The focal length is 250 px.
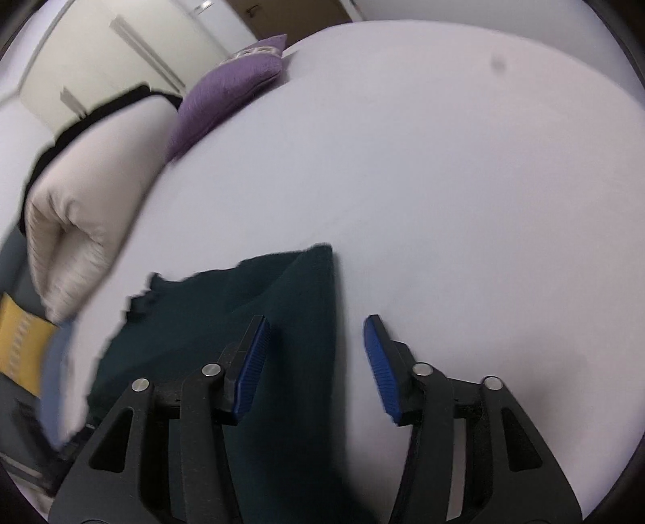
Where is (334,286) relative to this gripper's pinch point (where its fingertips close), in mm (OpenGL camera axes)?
(8, 22, -3)

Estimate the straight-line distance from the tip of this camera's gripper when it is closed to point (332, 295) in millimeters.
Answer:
19

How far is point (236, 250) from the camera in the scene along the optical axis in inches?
7.82

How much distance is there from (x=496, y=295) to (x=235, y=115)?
56.4 cm

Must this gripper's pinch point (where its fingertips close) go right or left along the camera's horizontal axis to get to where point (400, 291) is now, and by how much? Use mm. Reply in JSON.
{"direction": "right", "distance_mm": 38}

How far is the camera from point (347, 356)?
0.111 metres

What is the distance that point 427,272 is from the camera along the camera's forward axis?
0.109m

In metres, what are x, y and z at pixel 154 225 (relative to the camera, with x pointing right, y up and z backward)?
(-0.300, 0.063, -0.385)

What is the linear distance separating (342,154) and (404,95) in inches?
3.64

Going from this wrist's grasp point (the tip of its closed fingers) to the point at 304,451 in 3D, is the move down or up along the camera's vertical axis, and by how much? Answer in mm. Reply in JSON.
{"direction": "down", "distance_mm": 55}

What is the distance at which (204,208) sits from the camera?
28.1cm

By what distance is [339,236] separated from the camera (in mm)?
148

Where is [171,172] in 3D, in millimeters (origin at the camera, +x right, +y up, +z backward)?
(-376, 224, -532)

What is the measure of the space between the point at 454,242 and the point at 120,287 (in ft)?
1.648

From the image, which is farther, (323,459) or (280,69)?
(280,69)

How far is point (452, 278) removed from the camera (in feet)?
0.330

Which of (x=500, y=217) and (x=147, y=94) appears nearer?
(x=500, y=217)

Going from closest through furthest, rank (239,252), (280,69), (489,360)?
(489,360) → (239,252) → (280,69)

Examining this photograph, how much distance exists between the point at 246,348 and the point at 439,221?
108 mm

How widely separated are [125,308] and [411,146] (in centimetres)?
40.8

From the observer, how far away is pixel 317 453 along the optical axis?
9.2cm

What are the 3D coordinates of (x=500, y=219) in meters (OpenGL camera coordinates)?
(0.090, 0.020, -0.097)

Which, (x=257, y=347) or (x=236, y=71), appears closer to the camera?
(x=257, y=347)

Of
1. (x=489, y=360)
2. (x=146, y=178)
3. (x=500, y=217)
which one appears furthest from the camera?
(x=146, y=178)

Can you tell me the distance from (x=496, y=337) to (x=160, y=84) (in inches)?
85.39

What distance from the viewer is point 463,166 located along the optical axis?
0.122m

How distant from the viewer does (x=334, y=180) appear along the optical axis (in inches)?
6.92
